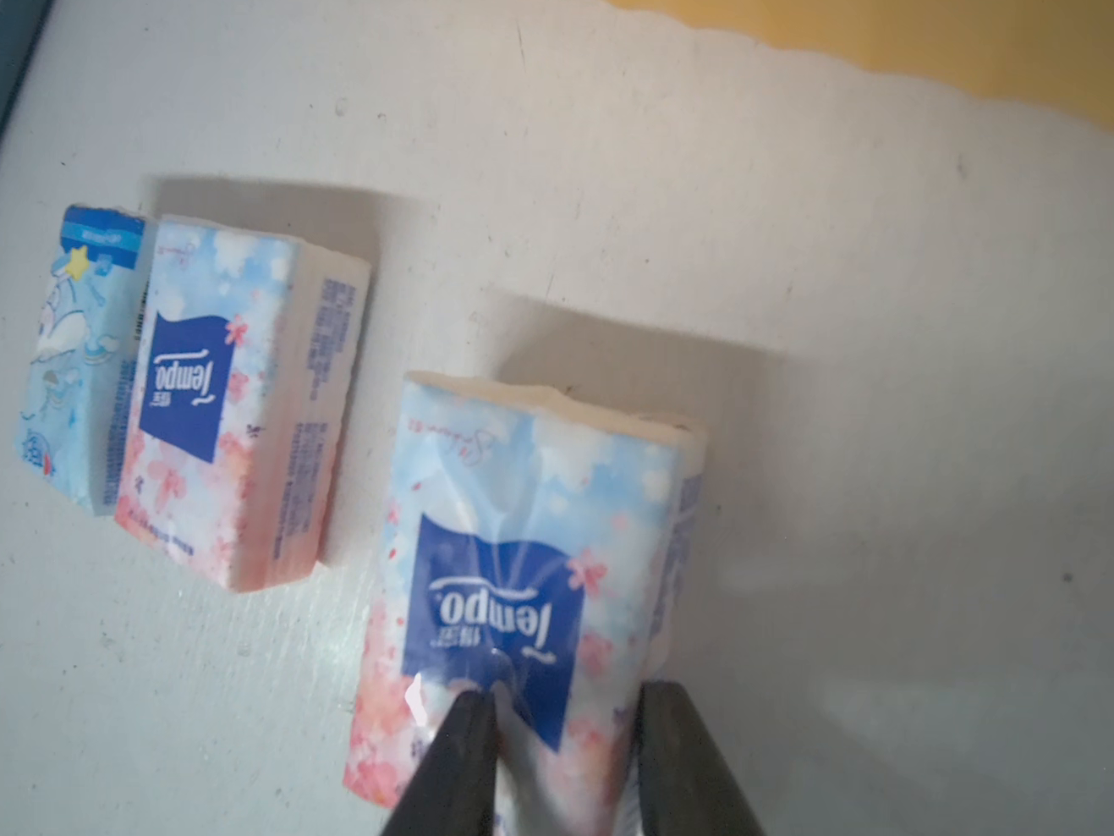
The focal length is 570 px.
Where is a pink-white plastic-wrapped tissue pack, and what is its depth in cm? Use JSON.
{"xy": [251, 320], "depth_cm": 12.1}
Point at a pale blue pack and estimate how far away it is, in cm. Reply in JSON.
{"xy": [82, 365], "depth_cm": 14.7}
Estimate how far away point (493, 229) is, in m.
0.125
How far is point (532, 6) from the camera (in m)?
0.122
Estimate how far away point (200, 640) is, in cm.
16.7
